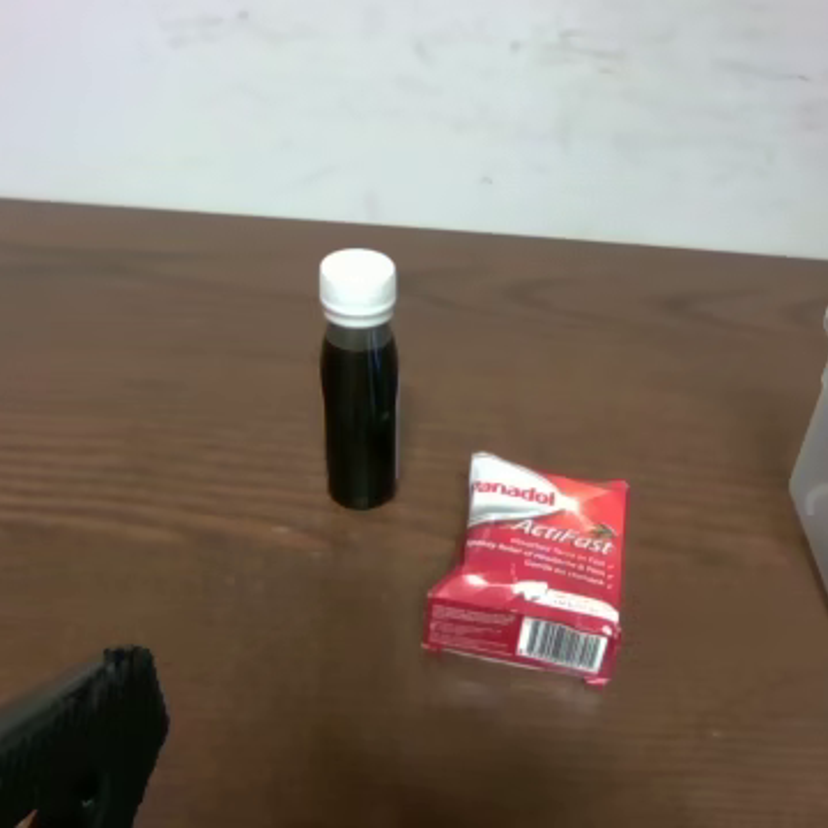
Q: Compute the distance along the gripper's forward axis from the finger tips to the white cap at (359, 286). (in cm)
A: 20.8 cm
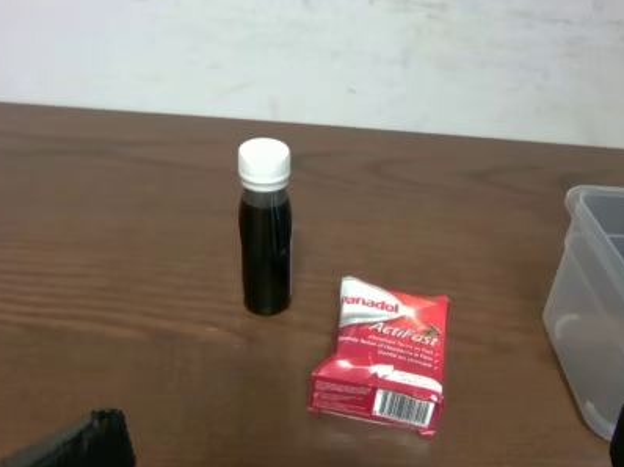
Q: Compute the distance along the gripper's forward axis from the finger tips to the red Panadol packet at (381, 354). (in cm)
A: 15.2 cm
